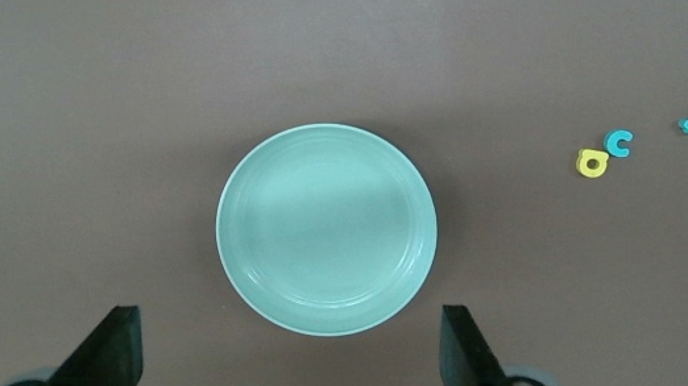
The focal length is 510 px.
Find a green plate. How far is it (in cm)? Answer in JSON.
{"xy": [327, 227], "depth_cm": 47.7}
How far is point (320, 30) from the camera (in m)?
0.461
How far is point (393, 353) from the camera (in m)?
0.496
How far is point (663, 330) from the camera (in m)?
0.484
